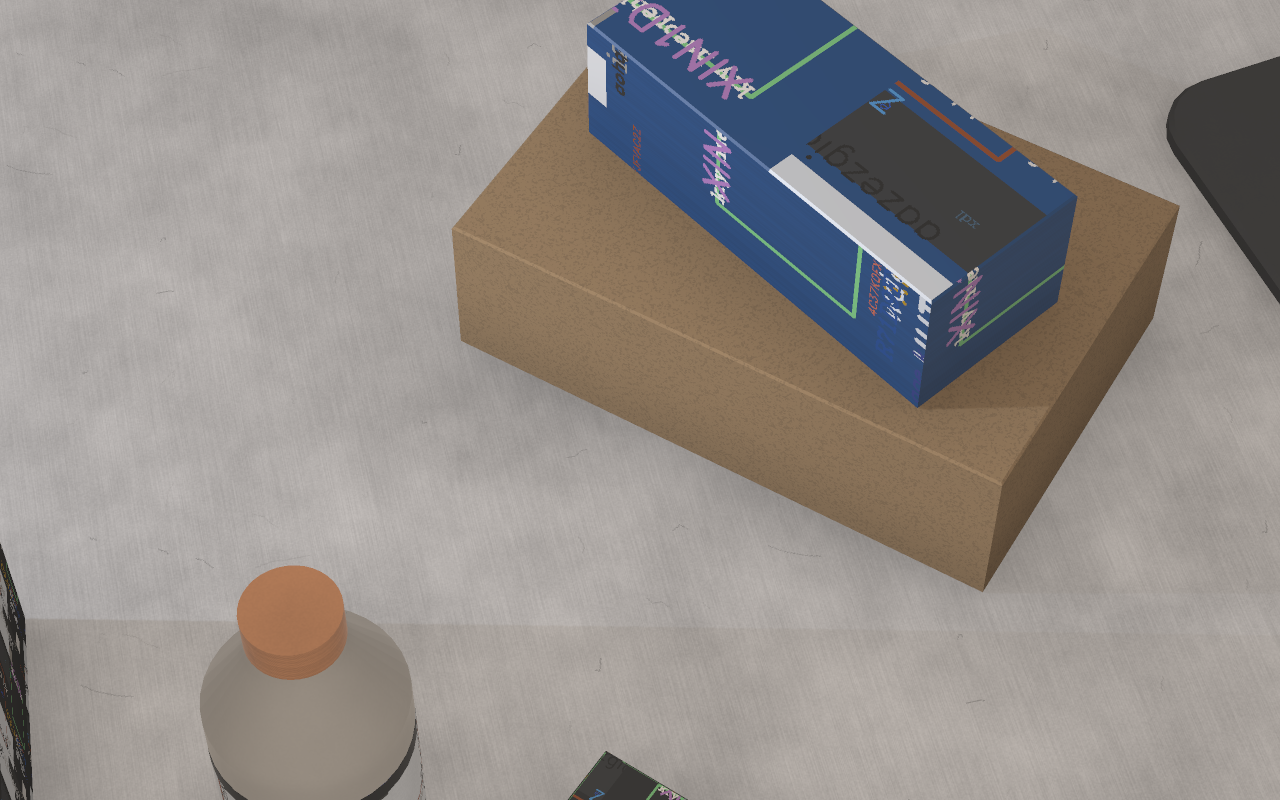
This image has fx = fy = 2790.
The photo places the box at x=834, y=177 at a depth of 36.2 inches.
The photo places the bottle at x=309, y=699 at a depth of 31.1 inches.
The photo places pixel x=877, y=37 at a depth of 44.4 inches.
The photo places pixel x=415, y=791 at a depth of 33.4 inches.
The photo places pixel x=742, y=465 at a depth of 39.0 inches.
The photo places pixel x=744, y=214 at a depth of 37.4 inches.
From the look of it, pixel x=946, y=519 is 37.3 inches from the camera.
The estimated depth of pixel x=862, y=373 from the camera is 37.1 inches.
